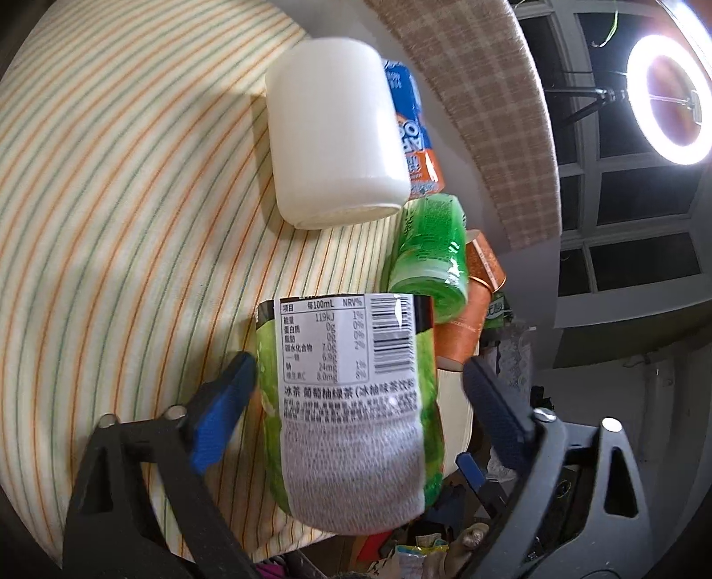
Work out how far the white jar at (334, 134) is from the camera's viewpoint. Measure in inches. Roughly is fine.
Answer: Estimated at 4 inches.
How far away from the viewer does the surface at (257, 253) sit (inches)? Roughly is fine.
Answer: The depth is 5 inches.
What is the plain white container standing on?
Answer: A striped cloth
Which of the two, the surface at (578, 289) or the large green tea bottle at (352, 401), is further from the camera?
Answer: That's the surface at (578, 289).
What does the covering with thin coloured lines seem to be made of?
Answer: It seems to be made of woven fabric.
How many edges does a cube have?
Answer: Twelve edges
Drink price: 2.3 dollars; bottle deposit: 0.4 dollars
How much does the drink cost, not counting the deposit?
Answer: The drink costs 2.3 dollars.
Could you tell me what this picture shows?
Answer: A gripper reaches toward a container with a Chinese nutrition label, with a white container and other colourful containers nearby on a striped cloth and a lit ring light in the background.
